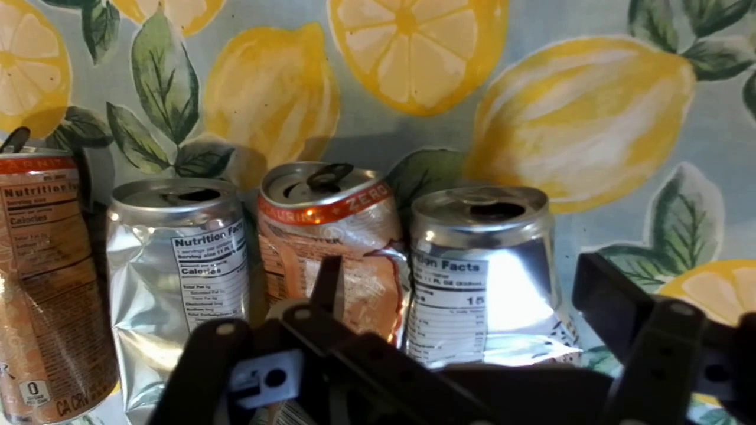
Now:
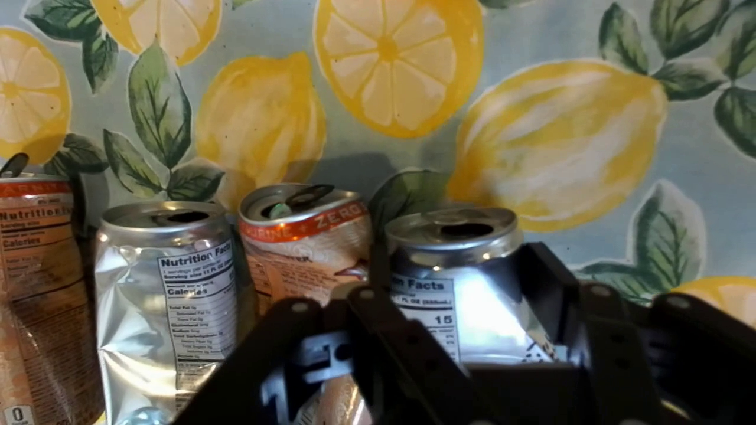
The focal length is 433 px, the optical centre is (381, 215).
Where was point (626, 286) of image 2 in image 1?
[641, 268]
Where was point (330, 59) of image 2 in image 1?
[345, 31]
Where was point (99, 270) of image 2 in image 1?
[111, 249]
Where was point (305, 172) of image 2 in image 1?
[318, 149]
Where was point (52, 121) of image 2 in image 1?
[52, 93]
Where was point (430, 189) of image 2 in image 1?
[446, 168]
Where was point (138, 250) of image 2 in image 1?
[151, 230]
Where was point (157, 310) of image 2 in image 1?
[172, 289]
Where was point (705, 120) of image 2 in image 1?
[733, 101]
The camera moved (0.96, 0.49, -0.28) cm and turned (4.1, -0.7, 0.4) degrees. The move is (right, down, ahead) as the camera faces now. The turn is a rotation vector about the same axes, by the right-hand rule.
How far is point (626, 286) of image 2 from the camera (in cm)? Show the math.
Same point in image 1: (641, 268)
Lens distortion: small
With the camera's turn undone = (641, 268) rotated by (-4.1, 0.7, -0.4) degrees = (652, 298)
Disparity in x = 652 - 626 = 26 px
Pixels from centre = 652 - 381 = 271 px
Depth = (focal length × move right - pixels from centre × move ahead) / disparity = (433 × 0.96 - 271 × (-0.28)) / 26 = (415.68 - (-75.88)) / 26 = 491.56 / 26 = 18.9 cm
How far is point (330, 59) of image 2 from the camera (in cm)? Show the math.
Same point in image 1: (345, 31)
Lens distortion: small
With the camera's turn undone = (345, 31) rotated by (-4.1, 0.7, -0.4) degrees = (350, 67)
Disparity in x = 350 - 330 = 20 px
Pixels from centre = 350 - 381 = -31 px
Depth = (focal length × move right - pixels from centre × move ahead) / disparity = (433 × 0.96 - (-31) × (-0.28)) / 20 = (415.68 - 8.68) / 20 = 407 / 20 = 20.4 cm
